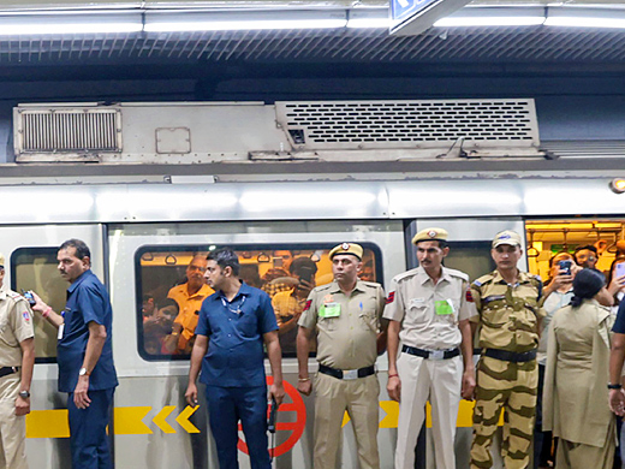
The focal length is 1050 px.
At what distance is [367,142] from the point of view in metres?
7.97

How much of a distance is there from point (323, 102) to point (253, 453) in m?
2.72

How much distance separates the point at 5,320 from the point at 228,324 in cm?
142

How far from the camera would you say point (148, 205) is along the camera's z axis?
725 centimetres

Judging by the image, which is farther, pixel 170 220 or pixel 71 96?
pixel 71 96

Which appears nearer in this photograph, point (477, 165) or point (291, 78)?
point (477, 165)

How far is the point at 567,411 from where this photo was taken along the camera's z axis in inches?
291

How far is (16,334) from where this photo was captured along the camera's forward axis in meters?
6.54

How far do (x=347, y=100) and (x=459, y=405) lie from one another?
10.4ft

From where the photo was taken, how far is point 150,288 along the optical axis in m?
7.21

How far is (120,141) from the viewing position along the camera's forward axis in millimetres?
7614

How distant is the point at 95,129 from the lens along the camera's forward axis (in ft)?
25.0

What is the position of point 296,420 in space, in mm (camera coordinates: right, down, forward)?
(-114, 1285, 7229)

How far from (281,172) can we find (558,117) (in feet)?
14.0

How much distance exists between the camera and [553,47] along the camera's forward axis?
9.58m

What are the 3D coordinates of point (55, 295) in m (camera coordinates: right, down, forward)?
(-1.77, 0.42, 7.13)

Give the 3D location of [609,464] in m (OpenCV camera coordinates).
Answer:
(2.05, 1.60, 7.38)

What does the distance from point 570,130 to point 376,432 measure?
4.99 m

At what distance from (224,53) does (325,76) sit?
139 centimetres

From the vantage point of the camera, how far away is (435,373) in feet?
22.3

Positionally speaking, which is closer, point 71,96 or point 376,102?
point 376,102
